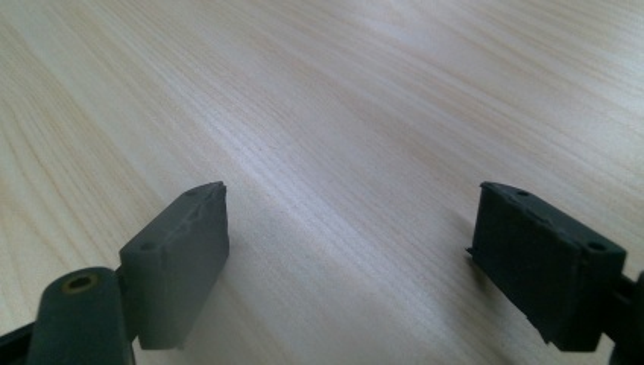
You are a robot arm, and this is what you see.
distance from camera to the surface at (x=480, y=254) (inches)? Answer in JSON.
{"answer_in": 3.6}
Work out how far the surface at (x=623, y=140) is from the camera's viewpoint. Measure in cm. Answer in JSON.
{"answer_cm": 12.4}
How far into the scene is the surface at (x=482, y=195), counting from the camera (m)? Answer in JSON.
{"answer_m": 0.084}
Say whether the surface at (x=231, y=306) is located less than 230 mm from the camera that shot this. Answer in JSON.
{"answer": true}
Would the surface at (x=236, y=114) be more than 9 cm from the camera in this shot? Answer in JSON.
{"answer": true}
